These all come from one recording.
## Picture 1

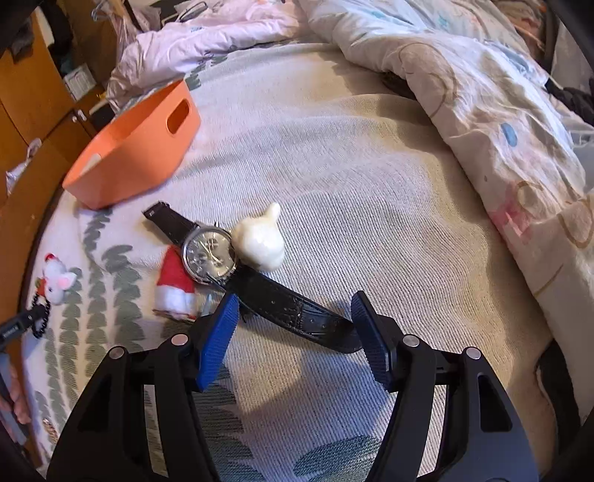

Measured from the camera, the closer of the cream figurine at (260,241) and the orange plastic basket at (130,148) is the cream figurine.
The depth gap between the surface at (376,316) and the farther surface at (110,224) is 0.109 metres.
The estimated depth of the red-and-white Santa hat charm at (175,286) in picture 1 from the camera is 0.121 metres.
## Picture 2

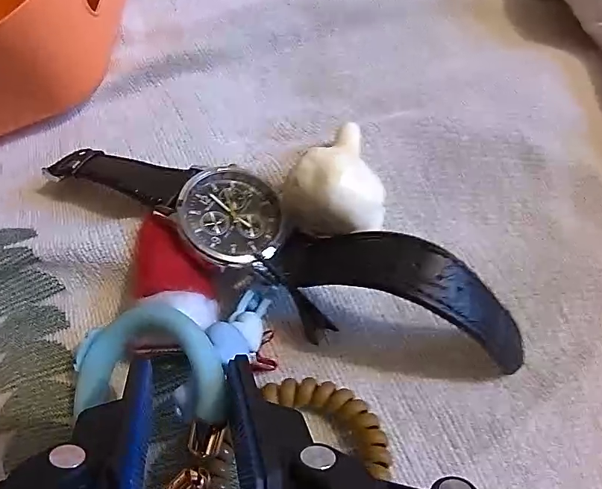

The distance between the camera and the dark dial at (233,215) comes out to 0.149 metres.
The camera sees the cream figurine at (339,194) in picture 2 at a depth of 0.136 metres.
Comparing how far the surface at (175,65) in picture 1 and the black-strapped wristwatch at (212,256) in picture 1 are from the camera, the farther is the surface at (175,65) in picture 1.
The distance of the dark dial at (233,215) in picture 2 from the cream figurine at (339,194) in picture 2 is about 0.036 metres.
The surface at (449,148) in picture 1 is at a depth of 0.163 metres.
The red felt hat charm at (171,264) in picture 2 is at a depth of 0.139 metres.
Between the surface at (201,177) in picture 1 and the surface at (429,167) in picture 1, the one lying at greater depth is the surface at (201,177) in picture 1.
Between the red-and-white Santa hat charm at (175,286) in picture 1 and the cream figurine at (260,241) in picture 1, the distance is 0.059 metres.
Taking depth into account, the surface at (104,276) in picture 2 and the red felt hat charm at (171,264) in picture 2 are 0.034 metres apart.
